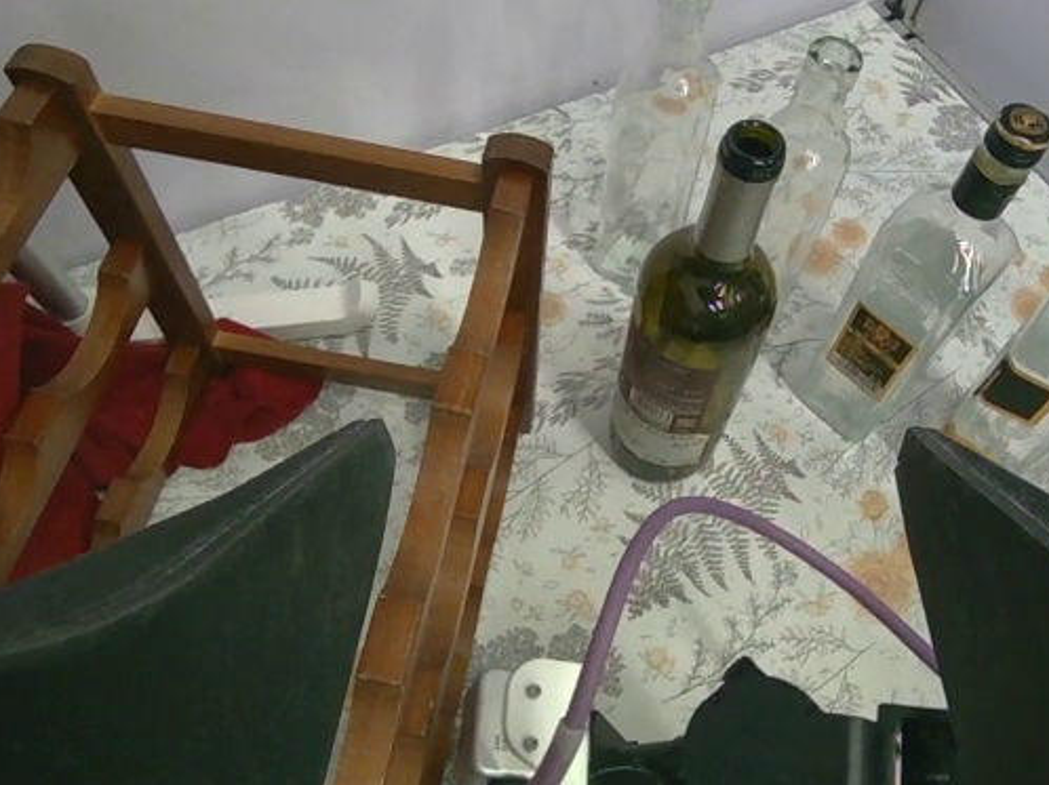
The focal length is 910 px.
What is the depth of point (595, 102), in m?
0.79
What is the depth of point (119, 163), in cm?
42.5
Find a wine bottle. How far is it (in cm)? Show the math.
Location: (704, 297)
Endpoints: (638, 287), (772, 313)
Apparent size = √((772 - 638)² + (313 - 287)²) = 136 px
Actual size ≈ 7.0 cm
Distance from the camera = focal length · actual size / apparent size = 910 · 7.0 / 136 = 46.8 cm
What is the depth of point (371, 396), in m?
0.61
